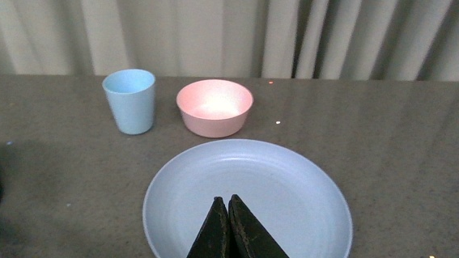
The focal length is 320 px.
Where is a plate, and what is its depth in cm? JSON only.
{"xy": [294, 199], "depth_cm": 38.6}
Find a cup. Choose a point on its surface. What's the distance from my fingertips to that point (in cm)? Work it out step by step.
Where the fingertips would meet: pixel (225, 204), depth ≈ 10.0 cm
Cup: pixel (130, 103), depth ≈ 46.1 cm
Forward = object depth - fingertip depth = 46.1 - 10.0 = 36.1 cm
Right of the fingertips ≈ -10.7 cm
Down from the fingertips ≈ -6.3 cm
Distance = √(forward² + right² + down²) = √(36.1² + (-10.7)² + (-6.3)²) = 38.2 cm
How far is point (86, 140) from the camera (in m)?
0.500
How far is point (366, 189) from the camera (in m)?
0.411
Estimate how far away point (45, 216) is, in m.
0.381
